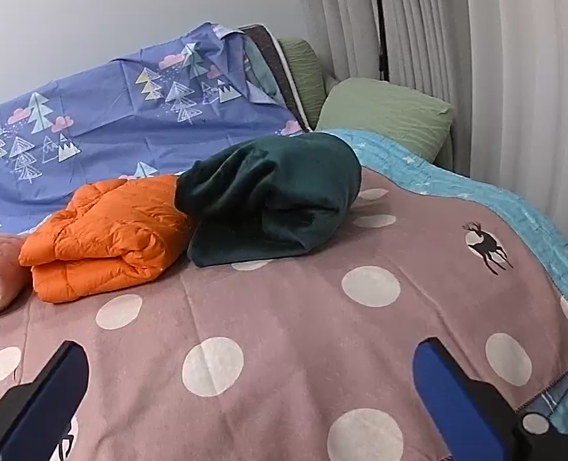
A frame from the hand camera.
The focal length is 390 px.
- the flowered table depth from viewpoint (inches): No flowered table visible.
- depth of the dark green fleece (inches): 20
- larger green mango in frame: No.
- Distance (point (165, 39), the orange puffer jacket located at (108, 239)) (inches): 43
- blanket in view: Yes.
- depth of point (94, 407) (inches): 13
